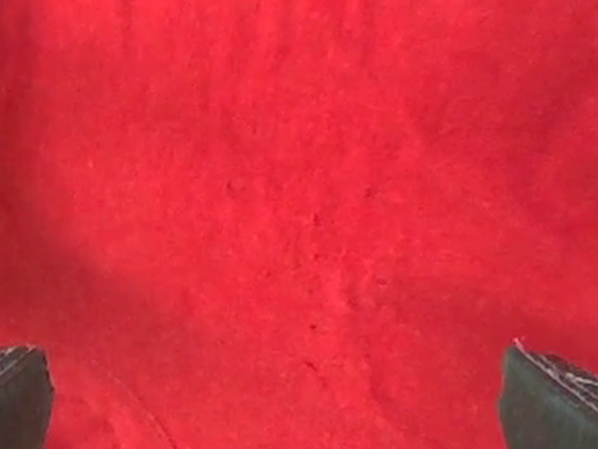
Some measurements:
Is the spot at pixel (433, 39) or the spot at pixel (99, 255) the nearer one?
It's the spot at pixel (433, 39).

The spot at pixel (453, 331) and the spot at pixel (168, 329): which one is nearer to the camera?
The spot at pixel (453, 331) sits closer.

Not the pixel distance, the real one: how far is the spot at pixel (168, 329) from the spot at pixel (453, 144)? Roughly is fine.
They're about 14 centimetres apart.

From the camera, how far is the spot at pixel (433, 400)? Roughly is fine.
It's about 24 centimetres away.

